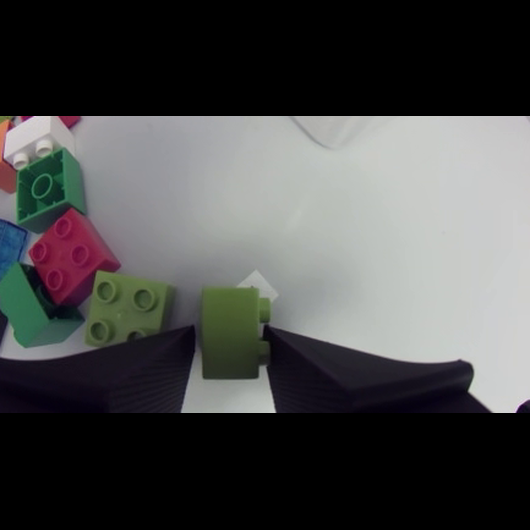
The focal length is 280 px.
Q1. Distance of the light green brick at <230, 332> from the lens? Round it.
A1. 9 cm

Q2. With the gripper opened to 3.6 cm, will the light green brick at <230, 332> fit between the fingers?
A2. yes

